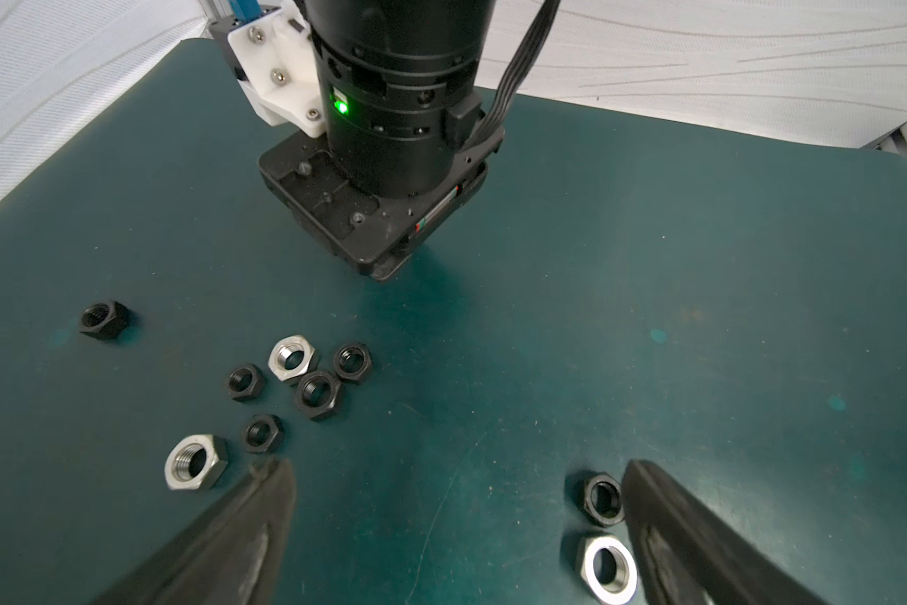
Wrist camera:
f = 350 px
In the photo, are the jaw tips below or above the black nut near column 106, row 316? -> below
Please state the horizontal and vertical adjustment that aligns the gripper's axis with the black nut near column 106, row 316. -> left: 212 millimetres; down: 25 millimetres
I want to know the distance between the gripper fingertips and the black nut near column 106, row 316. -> 244 millimetres
